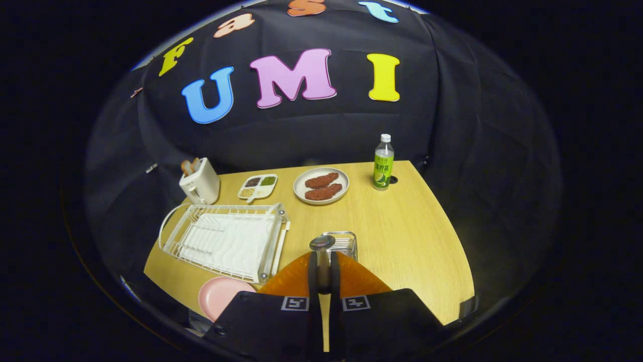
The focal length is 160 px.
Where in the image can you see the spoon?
[322,244]

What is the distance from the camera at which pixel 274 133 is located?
0.694 metres

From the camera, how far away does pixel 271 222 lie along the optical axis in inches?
17.86

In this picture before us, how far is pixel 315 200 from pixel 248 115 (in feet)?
1.757

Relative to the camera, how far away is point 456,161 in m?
0.632

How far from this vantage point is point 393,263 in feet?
1.043

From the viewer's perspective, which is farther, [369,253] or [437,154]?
[437,154]

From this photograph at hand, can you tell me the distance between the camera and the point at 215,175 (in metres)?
0.661

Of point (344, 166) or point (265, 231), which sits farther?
point (344, 166)

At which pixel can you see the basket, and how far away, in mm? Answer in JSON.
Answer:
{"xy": [344, 242], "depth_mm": 377}

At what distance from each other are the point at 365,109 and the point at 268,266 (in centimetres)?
75.0

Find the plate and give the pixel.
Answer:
(221,295)

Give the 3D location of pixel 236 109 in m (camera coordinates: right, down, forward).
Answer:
(-0.407, -0.408, 0.589)

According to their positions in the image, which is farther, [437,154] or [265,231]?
[437,154]

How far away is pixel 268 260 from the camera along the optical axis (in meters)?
0.345

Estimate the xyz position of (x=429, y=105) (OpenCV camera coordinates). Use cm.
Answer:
(52.8, -47.9, 61.0)

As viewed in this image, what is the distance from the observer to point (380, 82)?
0.550 meters

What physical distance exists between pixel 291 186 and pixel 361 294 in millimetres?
564

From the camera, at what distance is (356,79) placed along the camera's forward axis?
543 millimetres

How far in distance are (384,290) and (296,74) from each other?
76.5 centimetres
